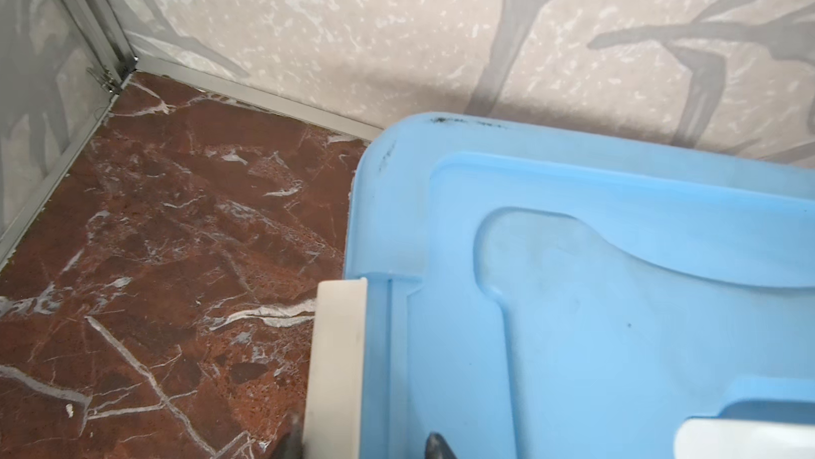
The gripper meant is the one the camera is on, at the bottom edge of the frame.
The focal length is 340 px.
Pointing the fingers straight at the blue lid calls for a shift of 10.7 centimeters to the right and 1.2 centimeters up.
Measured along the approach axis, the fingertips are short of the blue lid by 6.3 centimeters.
